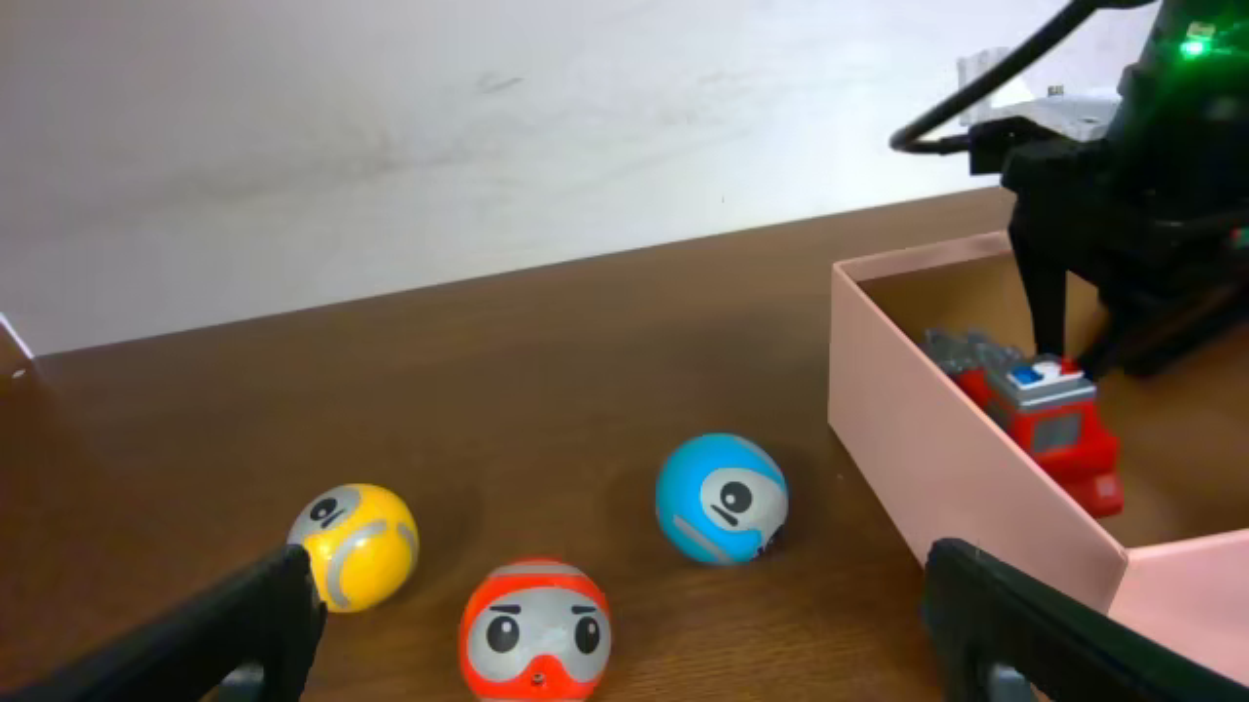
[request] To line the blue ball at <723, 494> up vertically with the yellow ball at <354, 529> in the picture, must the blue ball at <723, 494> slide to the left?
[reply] yes
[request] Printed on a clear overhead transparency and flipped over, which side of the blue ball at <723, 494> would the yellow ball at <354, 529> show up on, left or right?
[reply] right
